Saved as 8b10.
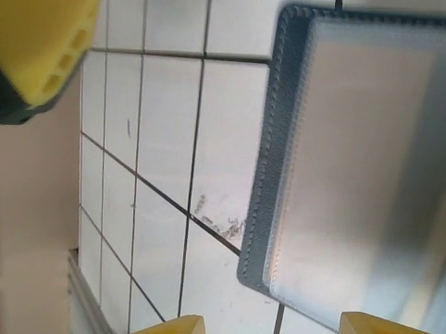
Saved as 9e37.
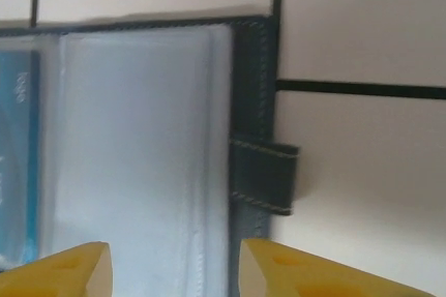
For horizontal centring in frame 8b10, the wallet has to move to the left.
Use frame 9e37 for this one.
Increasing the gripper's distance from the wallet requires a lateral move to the right.
